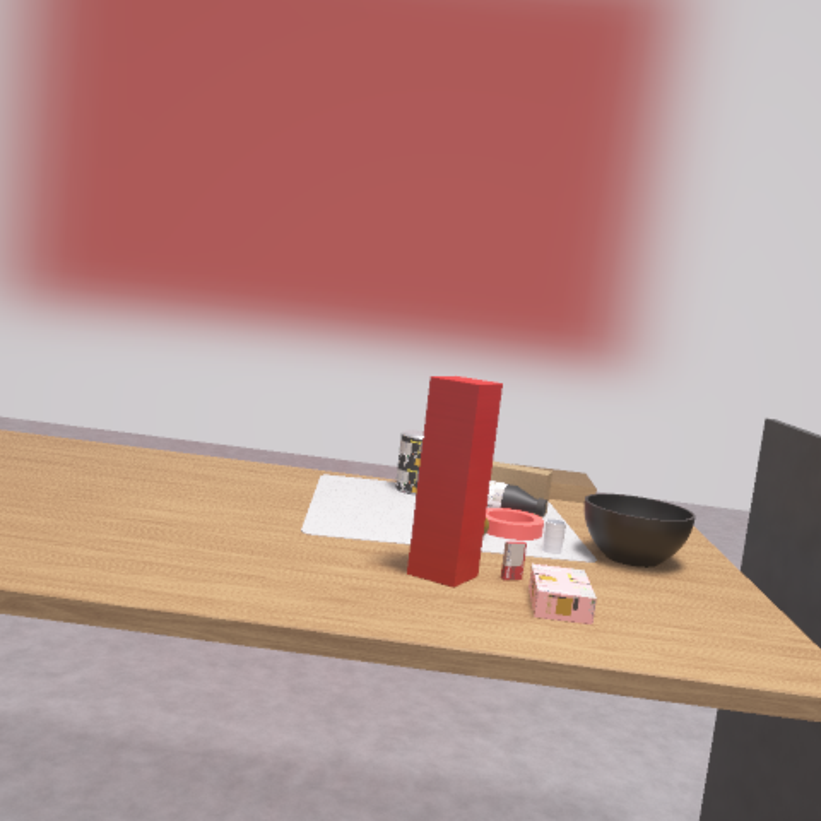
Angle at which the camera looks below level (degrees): 7°
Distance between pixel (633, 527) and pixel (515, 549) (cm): 20 centimetres
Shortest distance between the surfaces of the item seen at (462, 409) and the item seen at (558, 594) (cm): 7 centimetres
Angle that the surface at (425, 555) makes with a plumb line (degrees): 0°
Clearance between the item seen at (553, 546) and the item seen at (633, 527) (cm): 3 centimetres
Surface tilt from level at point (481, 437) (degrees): 89°
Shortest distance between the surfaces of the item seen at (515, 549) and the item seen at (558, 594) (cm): 3 centimetres
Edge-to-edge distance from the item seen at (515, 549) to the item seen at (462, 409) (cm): 3 centimetres
